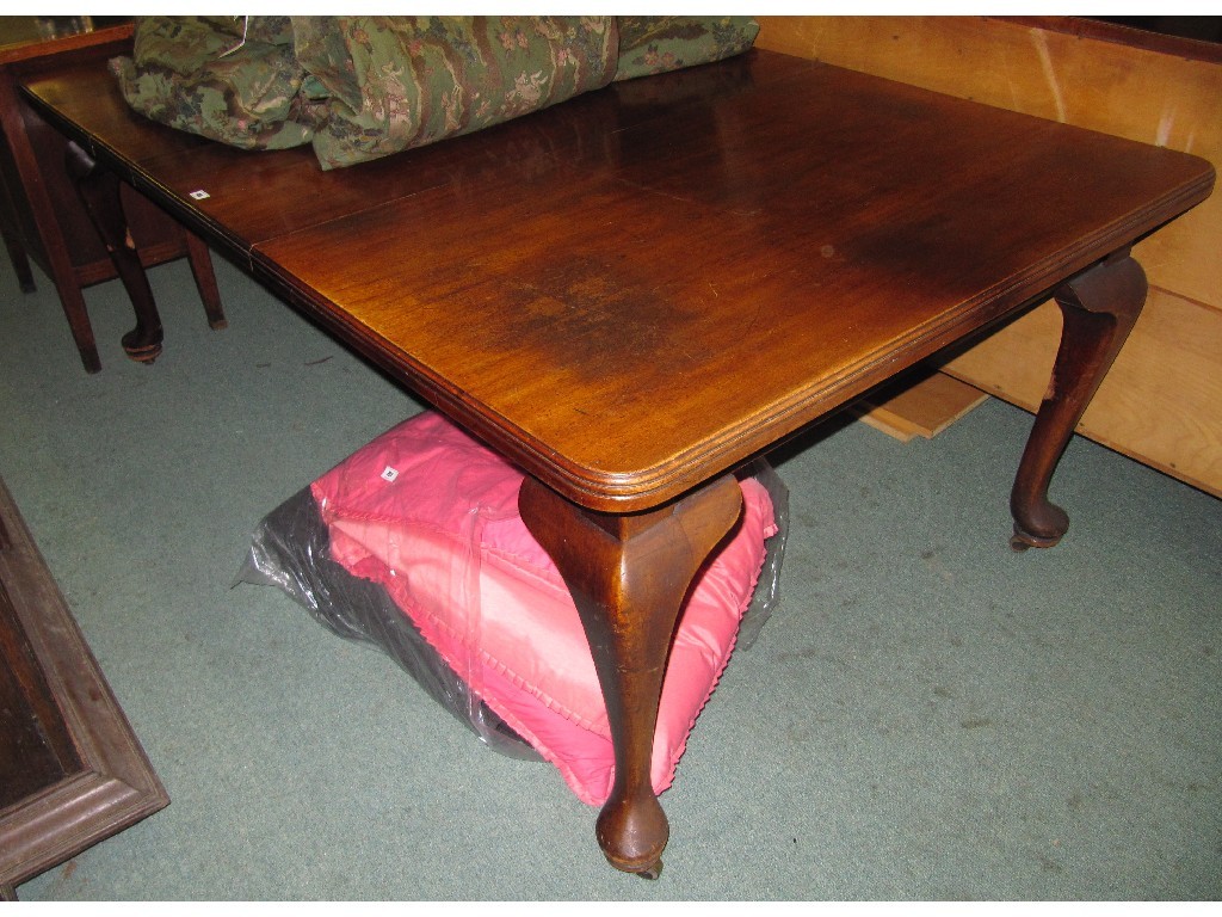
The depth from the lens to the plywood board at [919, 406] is 116.7 inches.
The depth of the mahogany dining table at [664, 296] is 73.7 inches.
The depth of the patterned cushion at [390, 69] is 84.6 inches.
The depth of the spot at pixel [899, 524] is 105.6 inches.
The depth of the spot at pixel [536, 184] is 86.0 inches.
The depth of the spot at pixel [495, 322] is 72.1 inches.
